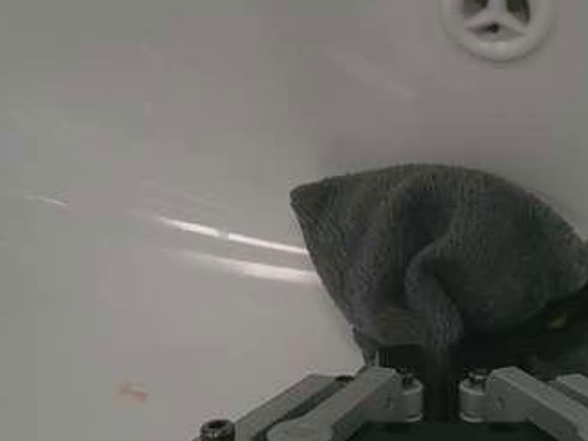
Q: is the point at (233, 216) more distant from the lens than the point at (458, 55)
True or false?
A: true
Q: Which of these is closer to the viewer: the point at (380, 282) or the point at (119, 0)?
A: point at (380, 282)
Q: The point at (572, 224) vs the point at (19, 229): is the first one nearer the camera? True or false?
A: true
Q: Straight-line distance, the point at (572, 224) to the point at (233, 216)? (in inches) Digits only.
A: 4.5
Q: Let me know the depth of the point at (108, 30). (in inches) Digits only.
A: 9.1
